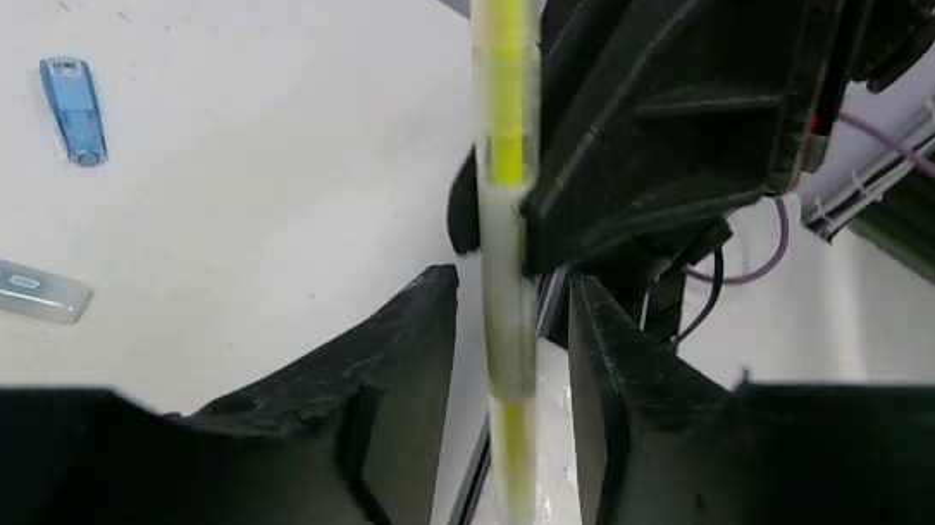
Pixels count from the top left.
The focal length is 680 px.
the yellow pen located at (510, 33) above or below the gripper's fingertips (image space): above
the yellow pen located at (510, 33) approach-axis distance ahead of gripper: 1.7 cm
